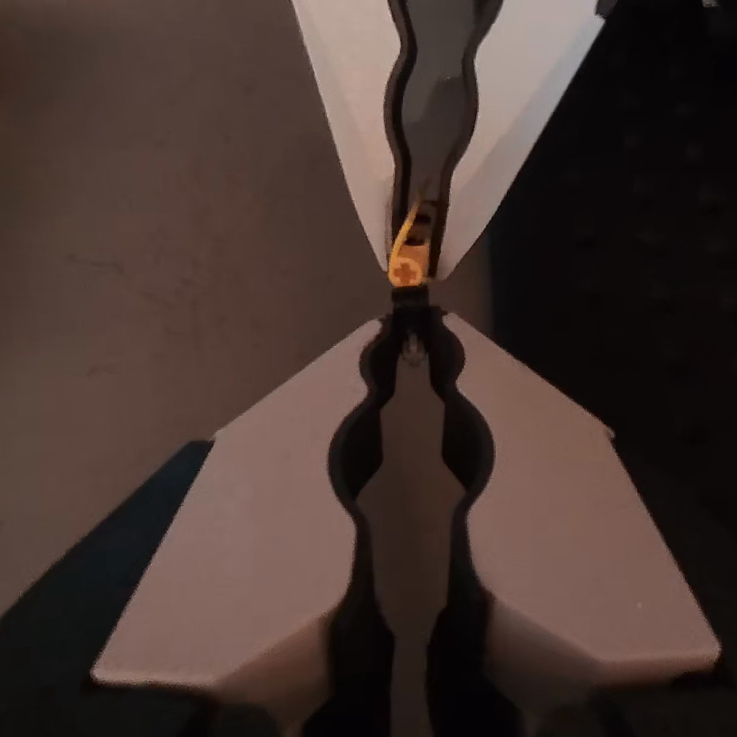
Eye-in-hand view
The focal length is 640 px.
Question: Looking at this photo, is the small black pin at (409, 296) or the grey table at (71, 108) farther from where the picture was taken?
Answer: grey table

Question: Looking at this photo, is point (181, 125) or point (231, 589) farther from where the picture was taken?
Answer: point (181, 125)

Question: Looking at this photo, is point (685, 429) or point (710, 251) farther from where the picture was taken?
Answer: point (710, 251)

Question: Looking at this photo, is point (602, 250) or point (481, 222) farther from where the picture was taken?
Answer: point (602, 250)

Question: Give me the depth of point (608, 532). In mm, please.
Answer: 77

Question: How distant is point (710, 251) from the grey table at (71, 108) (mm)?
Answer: 219

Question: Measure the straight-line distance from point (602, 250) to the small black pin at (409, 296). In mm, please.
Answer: 90

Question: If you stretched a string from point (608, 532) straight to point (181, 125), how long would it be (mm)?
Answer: 207

